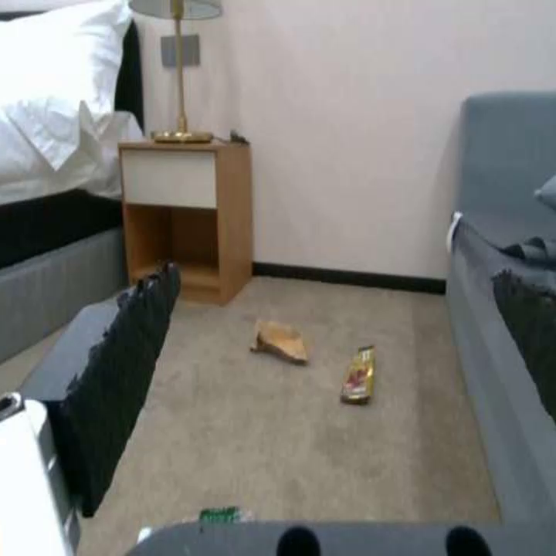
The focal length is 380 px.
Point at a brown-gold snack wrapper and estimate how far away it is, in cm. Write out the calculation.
Location: (357, 388)
Edges: (346, 374), (373, 375)
Apparent size = √((373 − 346)² + (375 − 374)²) = 27 px
Real size ≈ 7.4 cm
Depth = focal length × real size / apparent size = 380 × 7.4 / 27 = 104.1 cm
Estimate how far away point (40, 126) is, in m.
1.070
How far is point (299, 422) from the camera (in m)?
0.870
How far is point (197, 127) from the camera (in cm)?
166.3
